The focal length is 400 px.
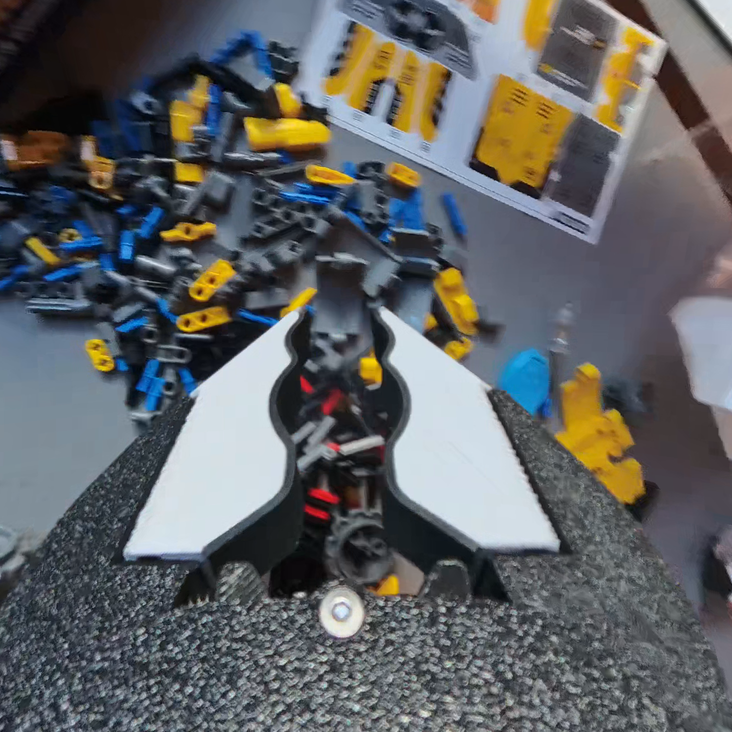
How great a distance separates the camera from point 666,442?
27.5cm

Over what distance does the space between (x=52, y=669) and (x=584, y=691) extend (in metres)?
0.063

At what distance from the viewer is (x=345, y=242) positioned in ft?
0.665

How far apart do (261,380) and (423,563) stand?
0.176 ft

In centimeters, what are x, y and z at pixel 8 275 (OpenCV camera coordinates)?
(-15.9, -4.0, 16.9)

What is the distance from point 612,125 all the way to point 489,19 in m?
0.094

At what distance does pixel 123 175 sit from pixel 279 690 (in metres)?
0.202

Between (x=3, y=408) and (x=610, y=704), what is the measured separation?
23.5 centimetres

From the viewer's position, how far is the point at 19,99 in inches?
6.56

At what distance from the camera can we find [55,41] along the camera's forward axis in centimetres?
16.3

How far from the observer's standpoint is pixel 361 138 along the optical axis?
0.207 meters

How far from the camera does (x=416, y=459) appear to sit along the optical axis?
80 mm

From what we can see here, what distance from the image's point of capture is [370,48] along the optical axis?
20.3 centimetres

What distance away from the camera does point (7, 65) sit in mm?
149

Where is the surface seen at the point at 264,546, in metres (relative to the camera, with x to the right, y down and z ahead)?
(-0.018, 0.031, 0.069)

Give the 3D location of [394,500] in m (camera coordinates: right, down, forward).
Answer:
(0.005, 0.024, 0.073)

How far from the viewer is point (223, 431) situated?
3.28 inches
